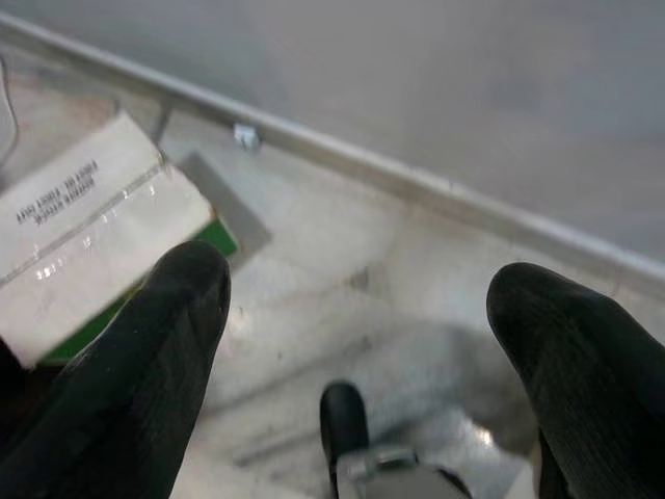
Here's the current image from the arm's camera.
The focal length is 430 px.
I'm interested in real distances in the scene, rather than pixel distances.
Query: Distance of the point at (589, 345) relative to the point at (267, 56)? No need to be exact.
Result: 50 cm
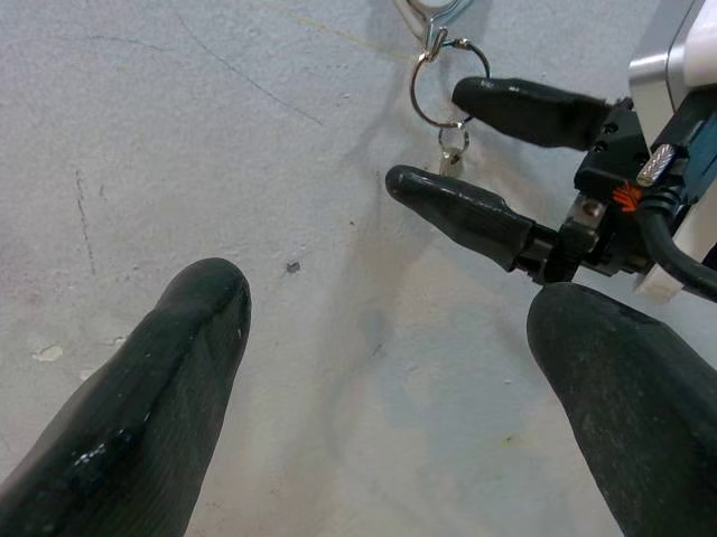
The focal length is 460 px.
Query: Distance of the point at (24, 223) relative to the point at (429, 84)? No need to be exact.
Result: 23 cm
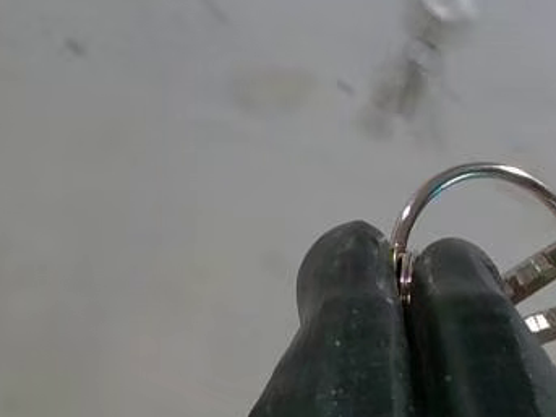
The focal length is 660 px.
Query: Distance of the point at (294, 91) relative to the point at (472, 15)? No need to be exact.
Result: 18 cm
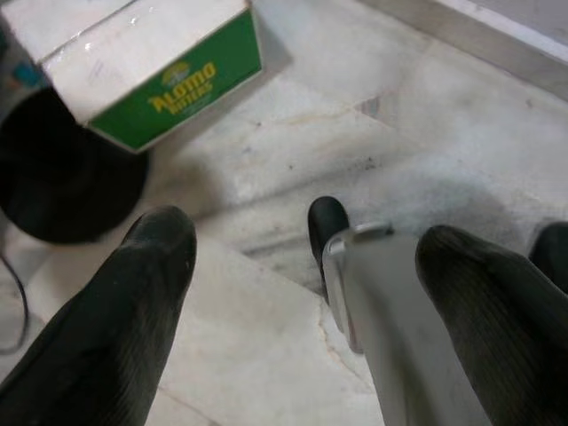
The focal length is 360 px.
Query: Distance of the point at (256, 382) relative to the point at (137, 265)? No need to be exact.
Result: 64 cm
